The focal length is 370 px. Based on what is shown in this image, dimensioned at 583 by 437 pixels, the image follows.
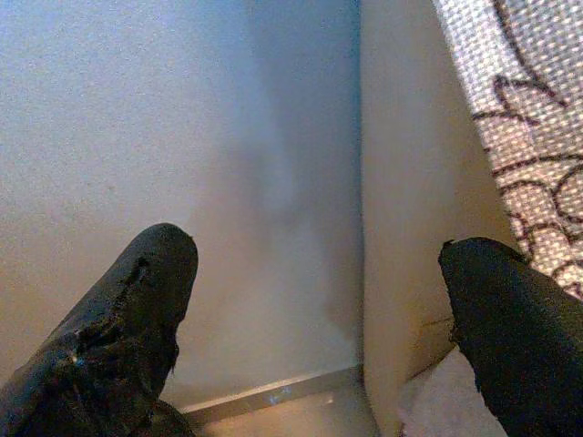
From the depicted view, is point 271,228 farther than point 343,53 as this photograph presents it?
Yes

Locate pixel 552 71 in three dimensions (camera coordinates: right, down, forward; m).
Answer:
(0.062, -0.034, 0.087)

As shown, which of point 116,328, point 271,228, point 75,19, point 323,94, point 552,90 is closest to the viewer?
point 116,328

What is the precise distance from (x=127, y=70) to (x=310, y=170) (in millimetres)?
182

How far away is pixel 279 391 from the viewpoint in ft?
2.487

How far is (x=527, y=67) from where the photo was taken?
0.088m

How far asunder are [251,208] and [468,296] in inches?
12.29

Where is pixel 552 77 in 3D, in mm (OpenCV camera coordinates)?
(62, -33, 87)

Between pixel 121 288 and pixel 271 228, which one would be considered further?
pixel 271 228

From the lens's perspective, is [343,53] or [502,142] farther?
[343,53]

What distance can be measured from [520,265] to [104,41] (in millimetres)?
280

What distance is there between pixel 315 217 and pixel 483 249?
33.2cm

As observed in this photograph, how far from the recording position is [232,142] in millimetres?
328

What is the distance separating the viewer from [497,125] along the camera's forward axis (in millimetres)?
92

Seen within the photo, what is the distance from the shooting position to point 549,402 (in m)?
0.062

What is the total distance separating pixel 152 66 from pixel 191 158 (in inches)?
3.34

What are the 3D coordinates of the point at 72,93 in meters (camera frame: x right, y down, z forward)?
(-0.159, -0.090, 0.270)

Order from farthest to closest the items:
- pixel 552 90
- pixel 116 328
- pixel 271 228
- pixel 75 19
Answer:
pixel 271 228
pixel 75 19
pixel 552 90
pixel 116 328

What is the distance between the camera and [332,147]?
0.358 meters

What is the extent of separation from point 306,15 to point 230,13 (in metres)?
0.055

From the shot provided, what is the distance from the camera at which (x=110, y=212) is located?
34.8 centimetres

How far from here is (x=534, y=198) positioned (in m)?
0.093

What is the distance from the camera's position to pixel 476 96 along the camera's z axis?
9.2 cm
